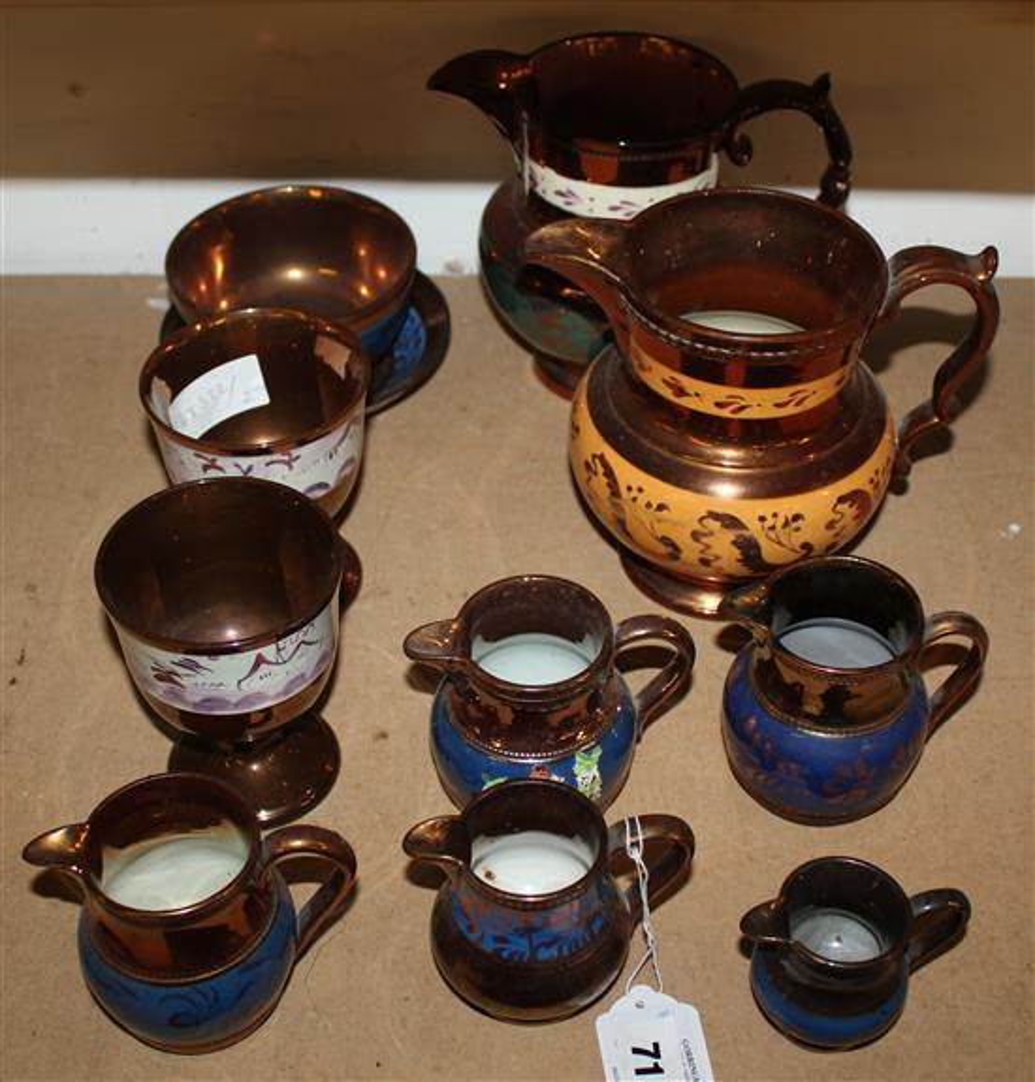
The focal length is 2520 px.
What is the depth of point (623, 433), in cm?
107.2
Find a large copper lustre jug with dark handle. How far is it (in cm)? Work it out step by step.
Location: (746, 381)
Opposite edges: (640, 584), (836, 211)
Apparent span = sqrt((836 - 640)^2 + (584 - 211)^2) = 421 px
Real span ≈ 17.7 cm
Distance = focal length * real span / apparent span = 2520 * 17.7 / 421 = 105.9 cm
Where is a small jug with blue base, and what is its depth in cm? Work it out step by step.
Location: (192, 906)
Opposite edges: (64, 827), (286, 973)
Apparent span = sqrt((286 - 64)^2 + (973 - 827)^2) = 266 px
Real span ≈ 9.9 cm
Distance = focal length * real span / apparent span = 2520 * 9.9 / 266 = 93.8 cm
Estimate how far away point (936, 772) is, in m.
1.07
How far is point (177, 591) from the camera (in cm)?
105.5
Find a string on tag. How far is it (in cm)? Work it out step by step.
Location: (642, 881)
Opposite edges: (633, 815), (659, 990)
Apparent span = sqrt((659 - 633)^2 + (990 - 815)^2) = 177 px
Real span ≈ 6.7 cm
Distance = focal length * real span / apparent span = 2520 * 6.7 / 177 = 95.4 cm
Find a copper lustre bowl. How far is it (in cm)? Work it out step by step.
Location: (298, 260)
Opposite edges: (168, 251), (414, 268)
Apparent span = sqrt((414 - 168)^2 + (268 - 251)^2) = 247 px
Real span ≈ 12.0 cm
Distance = focal length * real span / apparent span = 2520 * 12.0 / 247 = 122.4 cm
